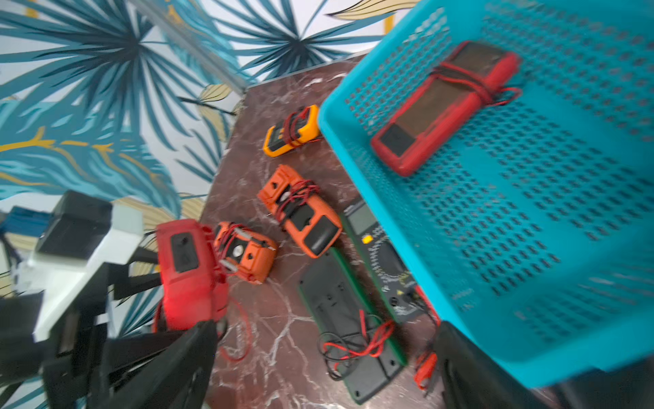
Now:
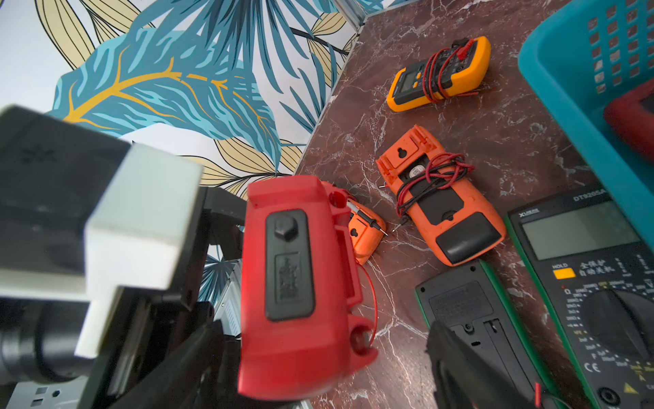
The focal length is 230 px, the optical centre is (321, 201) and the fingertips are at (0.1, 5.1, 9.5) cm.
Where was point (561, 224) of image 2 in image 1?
[363, 211]
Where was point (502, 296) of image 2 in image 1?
[344, 266]
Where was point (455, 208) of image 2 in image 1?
[310, 216]
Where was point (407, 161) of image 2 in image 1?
[278, 191]
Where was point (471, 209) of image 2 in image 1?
[319, 214]
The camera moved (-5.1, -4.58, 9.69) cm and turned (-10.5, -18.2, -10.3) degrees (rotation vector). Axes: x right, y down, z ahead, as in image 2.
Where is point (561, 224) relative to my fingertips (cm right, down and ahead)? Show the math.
Same point in image 1: (363, 211)
Lens distortion: small
Without the rotation = (363, 211) rotated by (10.5, 18.2, 10.3) degrees = (448, 183)
Shift in x = 448 - 561 = -113 px
Pixels from centre = 448 - 321 = 127 px
Depth = (focal length × move right - pixels from centre × move ahead) / shift = (230 × (-5.1) - 127 × 9.69) / (-113) = (-1173 - 1230.63) / (-113) = -2403.63 / (-113) = 21.3 cm
Right of the camera = (x - centre x) × depth / focal length = (561 - 321) × 21.3 / 230 = 22.2 cm
Down from the camera = (y - centre y) × depth / focal length = (224 - 201) × 21.3 / 230 = 2.1 cm
Offset = (right, down, depth) - fingertips = (22.2, 2.1, 21.3) - (0.1, 5.1, 9.5) = (22.1, -3.0, 11.8) cm
Would closing now pinch that exact spot? no
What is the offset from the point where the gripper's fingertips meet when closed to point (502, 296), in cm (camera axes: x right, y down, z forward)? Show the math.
Same point in image 1: (344, 266)
Lens distortion: small
Without the rotation = (344, 266) rotated by (10.5, 18.2, 10.3) degrees = (411, 235)
Shift in x = 411 - 502 = -91 px
Pixels from centre = 411 - 321 = 90 px
Depth = (focal length × move right - pixels from centre × move ahead) / shift = (230 × (-5.1) - 90 × 9.69) / (-91) = (-1173 - 872.1) / (-91) = -2045.1 / (-91) = 22.5 cm
Right of the camera ≈ 17.9 cm
Down from the camera ≈ 8.7 cm
Offset = (right, down, depth) - fingertips = (17.9, 8.7, 22.5) - (0.1, 5.1, 9.5) = (17.8, 3.6, 13.0) cm
Would closing now pinch that exact spot? no
